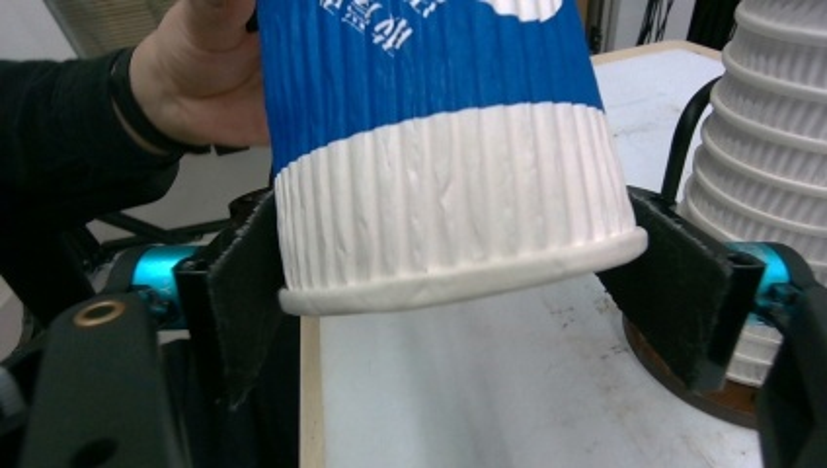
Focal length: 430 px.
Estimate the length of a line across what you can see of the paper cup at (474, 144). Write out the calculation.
Actual size ≈ 6.2 cm
Opposite edges: (276, 159), (609, 134)
Apparent size = √((609 − 276)² + (159 − 134)²) = 334 px
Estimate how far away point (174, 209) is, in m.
1.679
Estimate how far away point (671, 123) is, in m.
0.423
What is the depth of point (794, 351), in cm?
6.4
